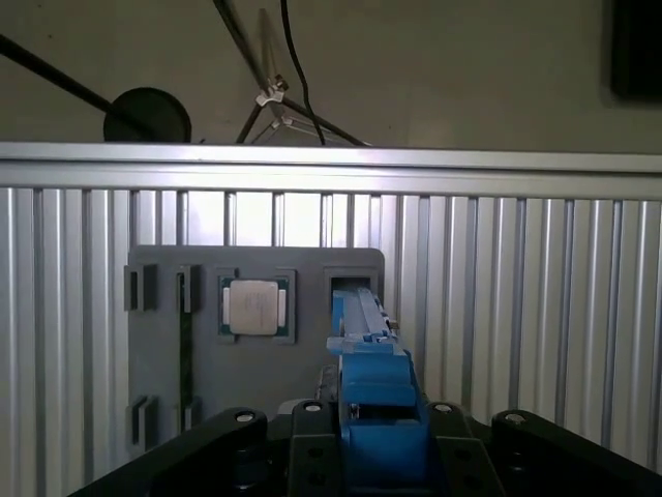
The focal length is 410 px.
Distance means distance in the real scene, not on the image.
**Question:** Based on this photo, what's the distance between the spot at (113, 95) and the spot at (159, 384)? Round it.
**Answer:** Around 107 cm

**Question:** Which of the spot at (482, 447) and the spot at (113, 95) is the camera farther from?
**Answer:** The spot at (113, 95)

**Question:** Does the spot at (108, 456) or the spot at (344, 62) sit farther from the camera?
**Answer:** The spot at (344, 62)

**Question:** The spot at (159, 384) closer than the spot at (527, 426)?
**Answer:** No

